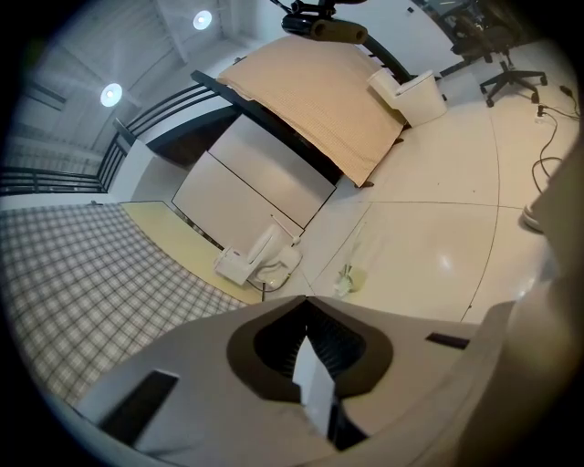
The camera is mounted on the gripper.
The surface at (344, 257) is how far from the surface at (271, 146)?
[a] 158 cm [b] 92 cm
a
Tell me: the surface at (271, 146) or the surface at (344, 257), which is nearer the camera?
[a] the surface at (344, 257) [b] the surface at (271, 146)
a
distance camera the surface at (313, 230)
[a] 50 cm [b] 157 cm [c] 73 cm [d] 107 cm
b
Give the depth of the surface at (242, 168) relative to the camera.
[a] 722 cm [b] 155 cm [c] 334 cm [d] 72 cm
b
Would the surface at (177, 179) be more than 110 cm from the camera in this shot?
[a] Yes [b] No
a
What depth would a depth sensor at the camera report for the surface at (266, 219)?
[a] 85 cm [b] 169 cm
b
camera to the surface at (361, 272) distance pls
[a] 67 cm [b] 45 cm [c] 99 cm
a
